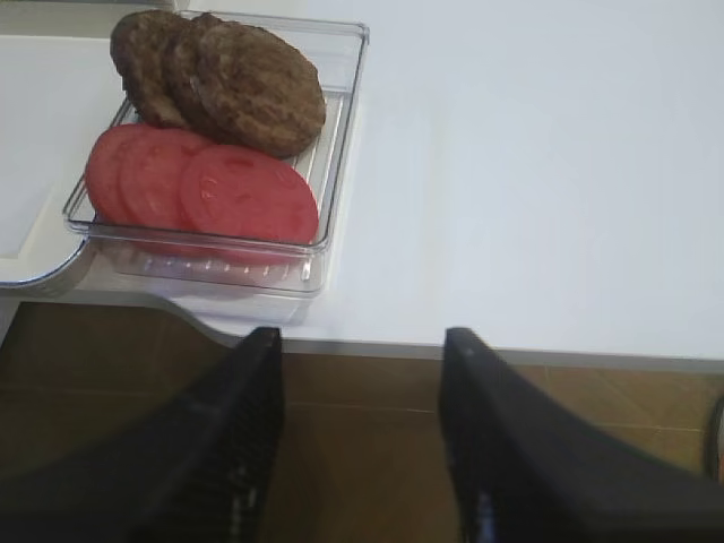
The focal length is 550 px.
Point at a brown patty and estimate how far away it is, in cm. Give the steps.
Location: (260, 91)
Opposite edges: (198, 48), (320, 130)
Apparent span = sqrt((320 - 198)^2 + (130 - 48)^2) = 147 px
Real span: about 8.7 cm
Depth = focal length * real span / apparent span = 550 * 8.7 / 147 = 32.6 cm
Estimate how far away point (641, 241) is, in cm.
33.4
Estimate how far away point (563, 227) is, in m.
0.339
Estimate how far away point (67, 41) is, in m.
0.436
